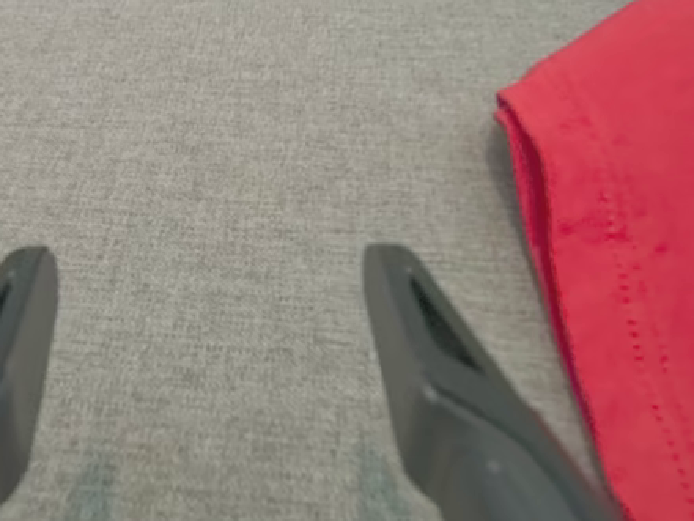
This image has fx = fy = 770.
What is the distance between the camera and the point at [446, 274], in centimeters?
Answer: roughly 16.5 cm
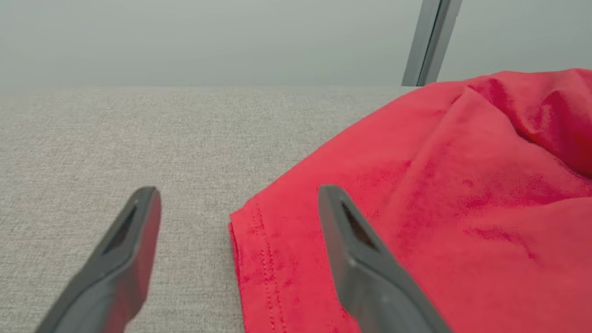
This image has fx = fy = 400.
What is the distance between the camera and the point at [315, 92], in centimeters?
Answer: roughly 39.7 cm
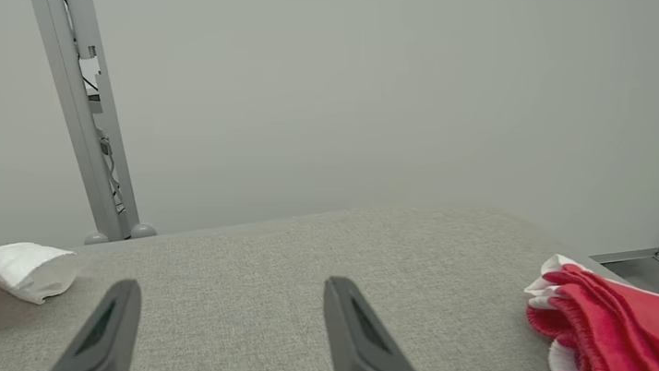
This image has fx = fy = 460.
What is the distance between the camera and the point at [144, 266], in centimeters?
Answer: roughly 33.7 cm
